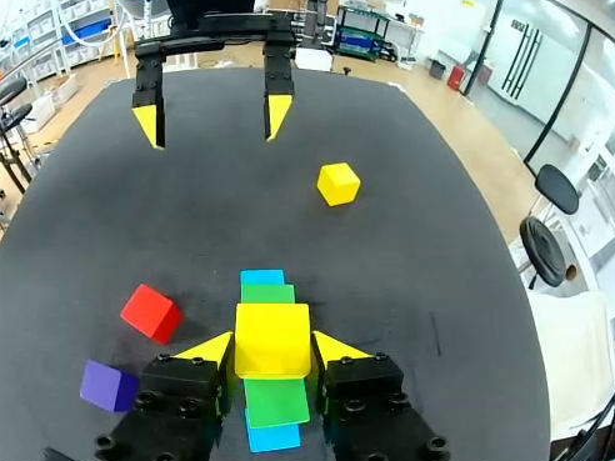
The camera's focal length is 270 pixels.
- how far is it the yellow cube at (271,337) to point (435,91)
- around 4.06 m
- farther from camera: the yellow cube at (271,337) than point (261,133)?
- no
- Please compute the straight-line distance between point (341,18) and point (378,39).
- around 0.67 m
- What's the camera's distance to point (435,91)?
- around 3.08 m
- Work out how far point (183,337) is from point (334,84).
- around 0.50 m
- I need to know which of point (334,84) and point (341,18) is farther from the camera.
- point (341,18)
